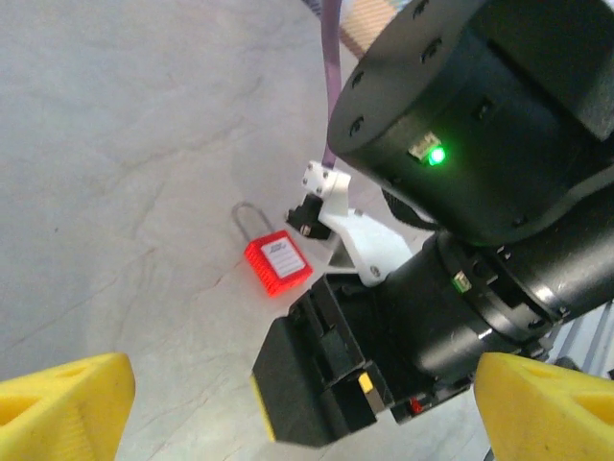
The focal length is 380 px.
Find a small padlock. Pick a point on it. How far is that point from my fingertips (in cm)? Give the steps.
Where the fingertips would meet: at (304, 374), depth ≈ 9.3 cm
Small padlock: at (273, 254), depth ≈ 30.3 cm
Ahead = object depth - fingertip depth = 30.3 - 9.3 = 21.0 cm
Right of the fingertips ≈ -2.3 cm
Down from the fingertips ≈ -1.7 cm
Total distance = sqrt(ahead^2 + right^2 + down^2) = sqrt(21.0^2 + (-2.3)^2 + (-1.7)^2) = 21.2 cm
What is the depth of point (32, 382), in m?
0.075
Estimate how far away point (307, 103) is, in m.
0.494
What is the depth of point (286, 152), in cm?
41.6
